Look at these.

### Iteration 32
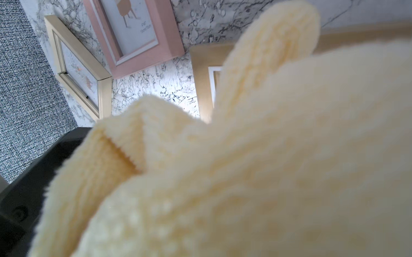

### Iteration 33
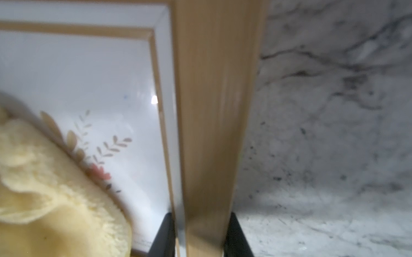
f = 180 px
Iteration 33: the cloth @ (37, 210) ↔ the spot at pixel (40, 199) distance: 0.5 centimeters

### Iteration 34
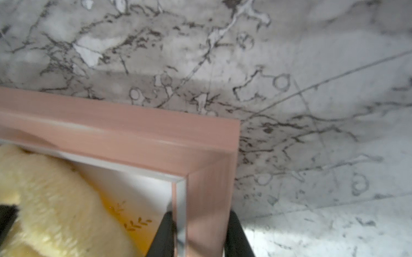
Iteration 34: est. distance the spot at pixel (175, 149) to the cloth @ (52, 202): 5.8 centimeters
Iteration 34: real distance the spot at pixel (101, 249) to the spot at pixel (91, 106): 5.7 centimeters
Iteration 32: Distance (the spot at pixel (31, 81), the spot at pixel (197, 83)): 66.3 centimeters
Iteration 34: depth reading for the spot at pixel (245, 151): 7.5 centimeters
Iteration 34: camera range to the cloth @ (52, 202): 7.7 centimeters
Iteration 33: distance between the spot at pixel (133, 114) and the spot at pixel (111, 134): 1.4 centimeters
